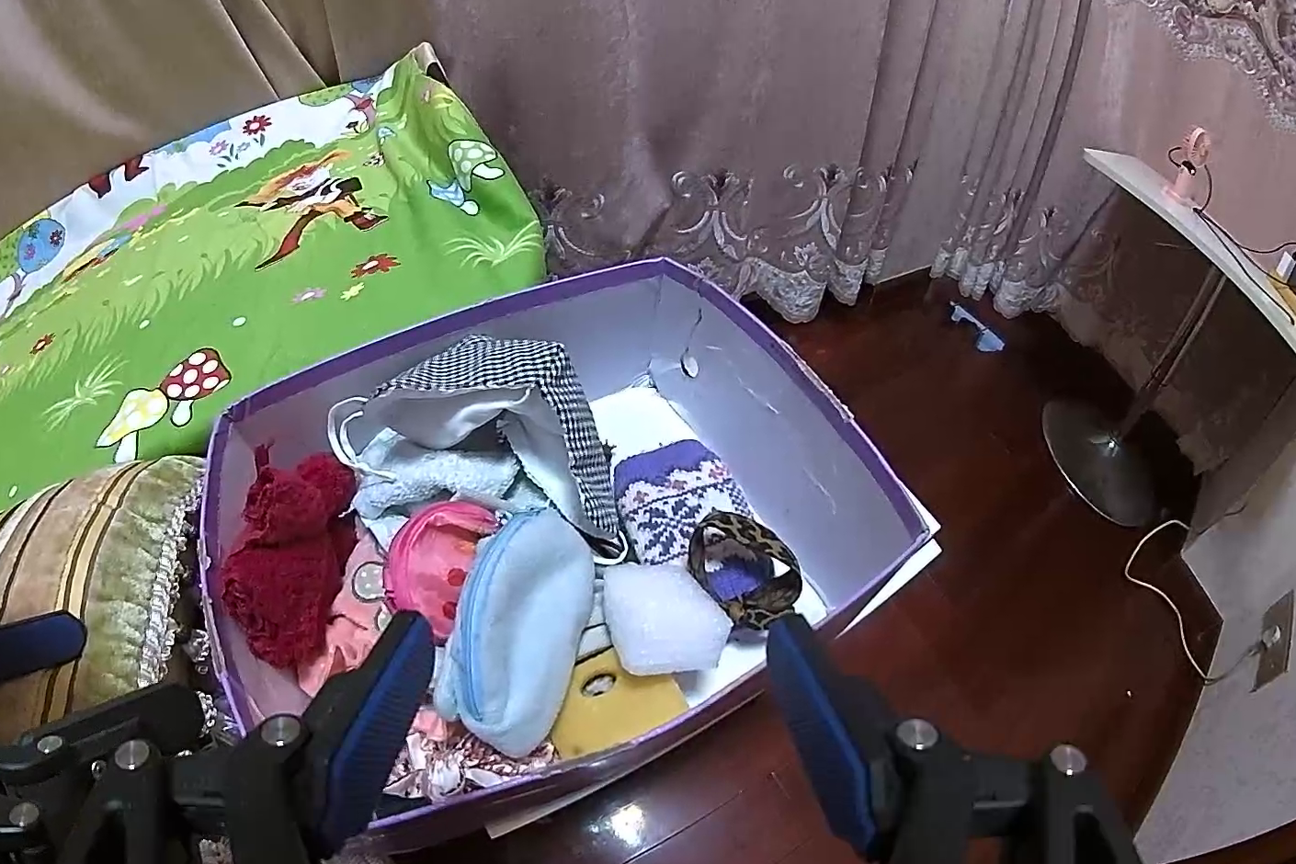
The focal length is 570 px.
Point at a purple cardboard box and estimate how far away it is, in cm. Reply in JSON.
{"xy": [786, 373], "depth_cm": 30.4}
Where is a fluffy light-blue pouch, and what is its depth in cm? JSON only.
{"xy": [519, 630], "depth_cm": 23.7}
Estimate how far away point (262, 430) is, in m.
0.289
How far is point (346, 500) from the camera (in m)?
0.298
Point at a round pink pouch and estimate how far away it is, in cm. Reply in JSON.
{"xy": [432, 557], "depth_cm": 26.4}
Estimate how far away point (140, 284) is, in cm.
38.9
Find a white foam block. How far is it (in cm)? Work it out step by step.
Position in the image: (662, 617)
Opposite edges: (605, 621), (726, 614)
Size in the image = sqrt((726 - 605)**2 + (621 - 614)**2) = 121 px
Physical size ~ 5.7 cm
Distance from the camera = focal length * physical size / size in the image = 570 * 5.7 / 121 = 26.9 cm
